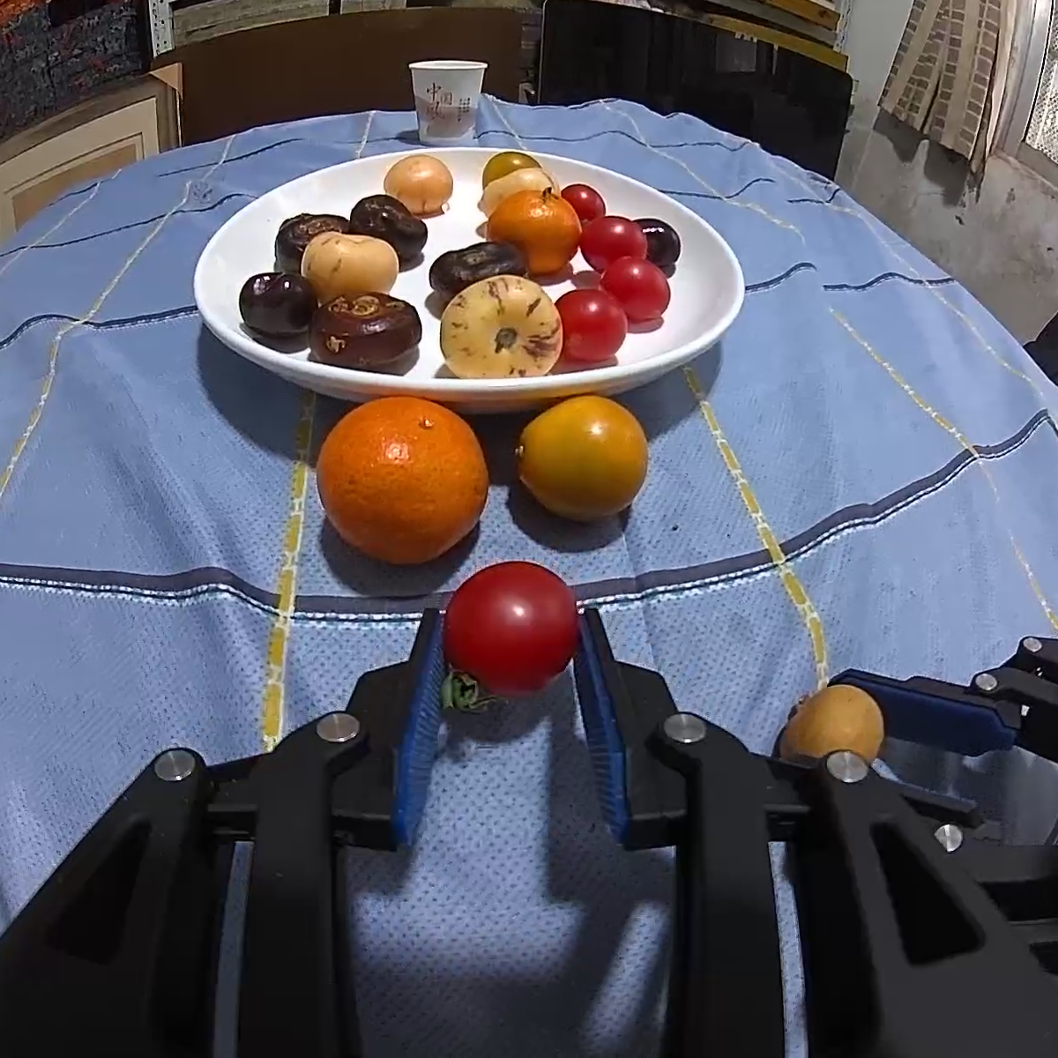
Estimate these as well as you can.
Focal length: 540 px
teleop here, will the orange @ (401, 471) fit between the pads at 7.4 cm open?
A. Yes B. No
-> A
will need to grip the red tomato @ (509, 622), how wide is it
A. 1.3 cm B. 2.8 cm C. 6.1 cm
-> B
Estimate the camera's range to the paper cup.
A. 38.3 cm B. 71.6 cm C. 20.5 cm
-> A
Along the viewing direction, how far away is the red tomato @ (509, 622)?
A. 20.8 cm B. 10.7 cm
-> B
